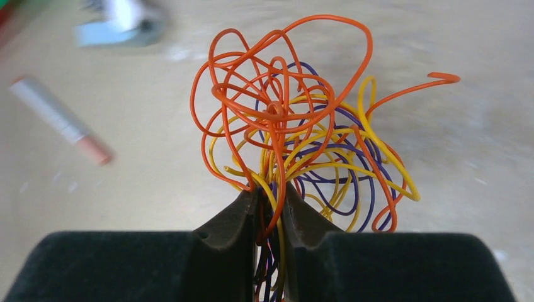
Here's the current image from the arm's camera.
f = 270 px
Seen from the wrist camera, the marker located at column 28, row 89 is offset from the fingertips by 24 cm left.
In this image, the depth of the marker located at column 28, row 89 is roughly 27 cm.
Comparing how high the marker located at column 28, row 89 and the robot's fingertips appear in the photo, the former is higher.
